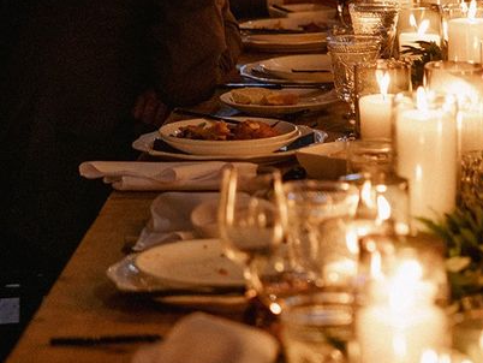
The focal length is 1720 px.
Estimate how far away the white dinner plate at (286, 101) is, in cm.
331.1
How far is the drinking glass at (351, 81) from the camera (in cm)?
302.1
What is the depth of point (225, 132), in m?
2.979
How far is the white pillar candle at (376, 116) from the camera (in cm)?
262.7
